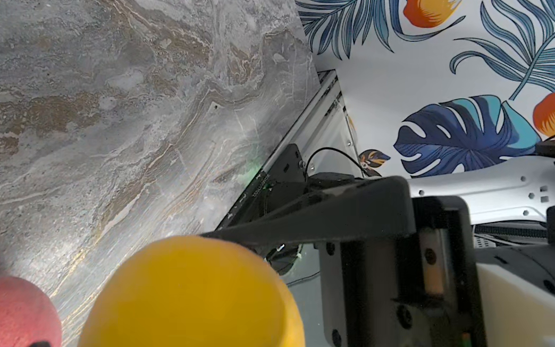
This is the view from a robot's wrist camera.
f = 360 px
> Point (292, 332) or point (510, 15): which one is farther away from the camera?
A: point (510, 15)
B: point (292, 332)
A
> Quick one: point (545, 184) nearer the lens than point (407, 117)?
A: Yes
B: No
A
> What's the distance to point (267, 22) from the camera position?
A: 49.1 centimeters
B: 73.8 centimeters
C: 32.7 centimeters
A
> How far away from the viewer does point (438, 2) sit?
A: 26.1 centimeters
B: 54.6 centimeters
B
> Point (225, 176) is how far from the camera?
A: 41.6 centimeters
B: 85.2 centimeters
A
